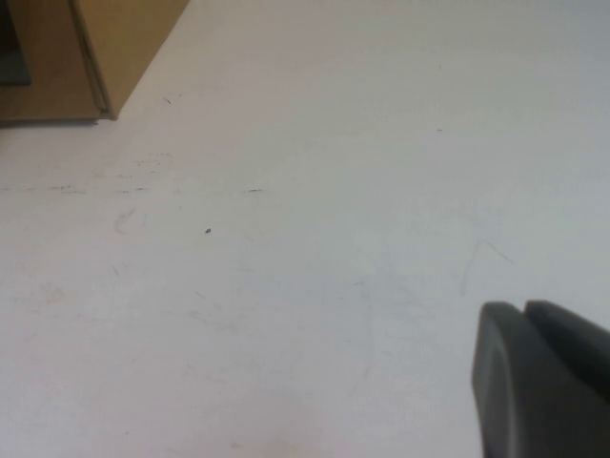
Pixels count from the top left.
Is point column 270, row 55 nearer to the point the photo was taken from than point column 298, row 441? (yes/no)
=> No.
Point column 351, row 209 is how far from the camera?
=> 13.9 inches.
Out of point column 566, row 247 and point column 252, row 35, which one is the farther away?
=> Point column 252, row 35.
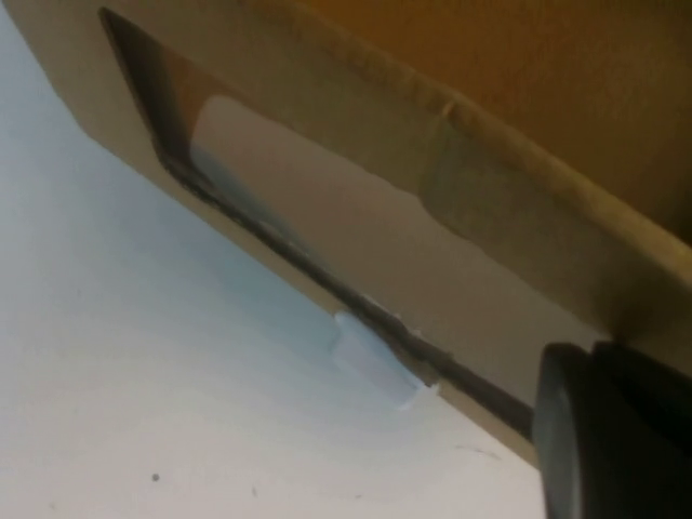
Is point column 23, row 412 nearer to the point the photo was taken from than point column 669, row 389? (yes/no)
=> No.
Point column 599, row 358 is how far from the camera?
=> 4.0 inches.
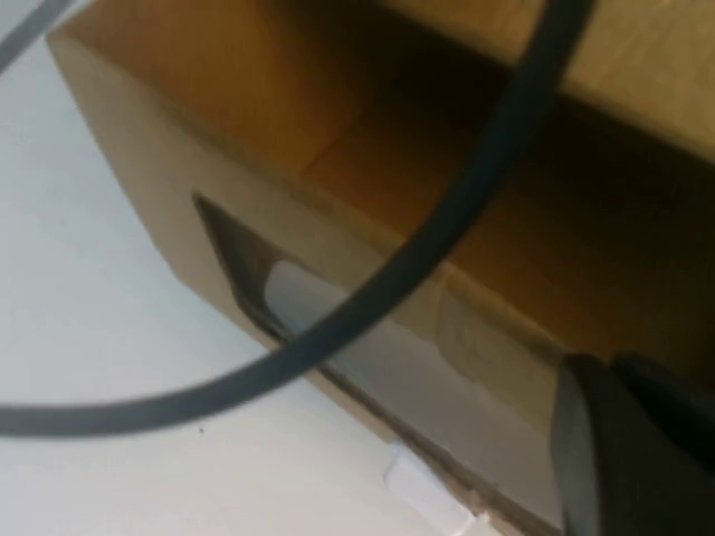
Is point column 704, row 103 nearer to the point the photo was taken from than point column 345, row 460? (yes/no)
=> Yes.
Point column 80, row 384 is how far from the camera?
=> 17.5 inches.
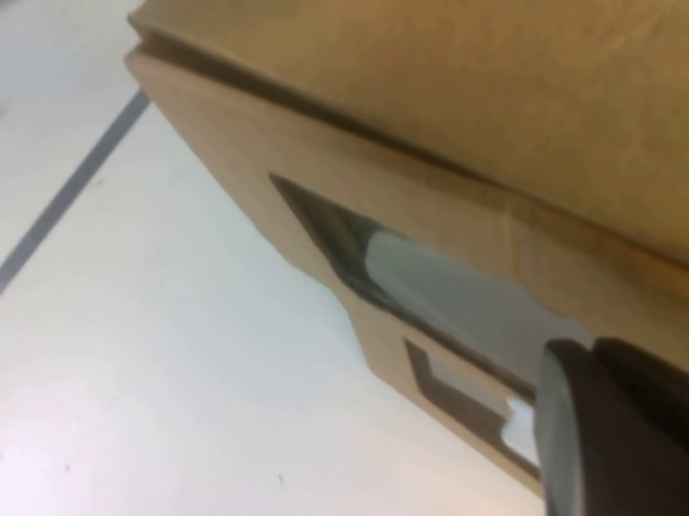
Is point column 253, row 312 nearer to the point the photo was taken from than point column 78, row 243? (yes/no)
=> Yes.
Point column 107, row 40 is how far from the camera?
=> 30.1 inches.
